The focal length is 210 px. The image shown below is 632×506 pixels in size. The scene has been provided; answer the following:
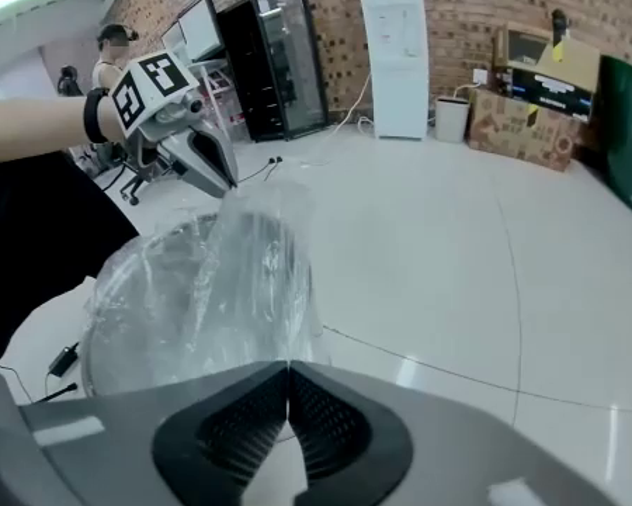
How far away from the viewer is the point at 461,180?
783mm

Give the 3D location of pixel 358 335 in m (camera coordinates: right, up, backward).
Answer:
(0.091, -0.170, -0.423)

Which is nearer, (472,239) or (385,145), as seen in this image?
(472,239)

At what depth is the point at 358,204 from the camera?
2.446ft

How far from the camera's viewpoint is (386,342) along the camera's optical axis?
1.322ft

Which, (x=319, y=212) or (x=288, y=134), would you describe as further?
(x=288, y=134)

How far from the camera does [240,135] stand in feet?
5.904

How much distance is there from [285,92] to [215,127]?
4.637 ft

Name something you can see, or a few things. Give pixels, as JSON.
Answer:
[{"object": "bag", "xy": [208, 286]}]

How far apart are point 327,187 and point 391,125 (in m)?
0.679

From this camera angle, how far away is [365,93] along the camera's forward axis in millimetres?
1376

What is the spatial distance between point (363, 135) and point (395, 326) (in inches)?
50.71

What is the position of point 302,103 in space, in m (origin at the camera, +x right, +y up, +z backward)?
(-0.075, 1.104, -1.382)

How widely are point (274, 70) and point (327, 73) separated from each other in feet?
1.488

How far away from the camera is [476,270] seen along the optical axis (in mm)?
485

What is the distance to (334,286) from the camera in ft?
1.700

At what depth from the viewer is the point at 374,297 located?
1.577 feet

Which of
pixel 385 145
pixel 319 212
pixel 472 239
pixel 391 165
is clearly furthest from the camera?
pixel 385 145
